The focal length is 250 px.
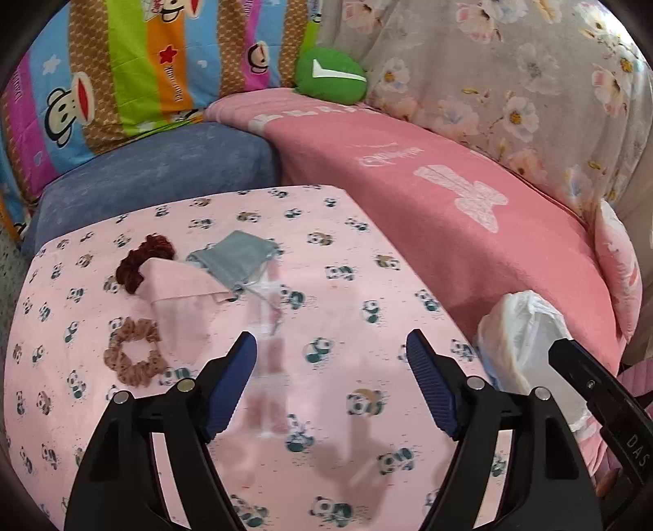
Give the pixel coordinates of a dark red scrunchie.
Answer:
(141, 262)

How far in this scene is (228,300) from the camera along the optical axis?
255 millimetres

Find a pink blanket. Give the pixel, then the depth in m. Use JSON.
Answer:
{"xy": [449, 213], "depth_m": 0.410}

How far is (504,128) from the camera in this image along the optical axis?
0.680m

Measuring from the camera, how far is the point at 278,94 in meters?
0.853

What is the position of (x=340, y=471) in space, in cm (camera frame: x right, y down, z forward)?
(0.7, 16.9, 15.8)

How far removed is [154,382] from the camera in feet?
0.571

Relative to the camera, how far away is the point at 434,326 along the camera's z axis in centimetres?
28.1

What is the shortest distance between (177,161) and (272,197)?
0.328m

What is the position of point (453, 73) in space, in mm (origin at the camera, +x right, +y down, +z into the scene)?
(474, -759, 674)

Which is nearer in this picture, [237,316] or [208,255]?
[237,316]

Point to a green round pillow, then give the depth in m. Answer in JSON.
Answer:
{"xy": [331, 74], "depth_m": 0.885}

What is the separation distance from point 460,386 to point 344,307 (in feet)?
0.691

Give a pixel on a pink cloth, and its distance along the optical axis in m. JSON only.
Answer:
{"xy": [184, 298], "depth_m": 0.218}

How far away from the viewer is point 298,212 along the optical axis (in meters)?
0.392

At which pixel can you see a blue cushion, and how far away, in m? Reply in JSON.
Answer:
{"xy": [163, 163], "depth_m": 0.483}

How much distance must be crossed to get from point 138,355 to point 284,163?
1.988ft

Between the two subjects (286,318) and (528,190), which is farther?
(528,190)

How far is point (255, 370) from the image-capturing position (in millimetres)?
211

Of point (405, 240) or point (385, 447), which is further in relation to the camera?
point (405, 240)

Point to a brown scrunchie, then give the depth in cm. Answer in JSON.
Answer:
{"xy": [131, 355], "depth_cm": 18.2}

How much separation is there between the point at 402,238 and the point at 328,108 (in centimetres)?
64.5

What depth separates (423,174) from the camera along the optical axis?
1.615 feet
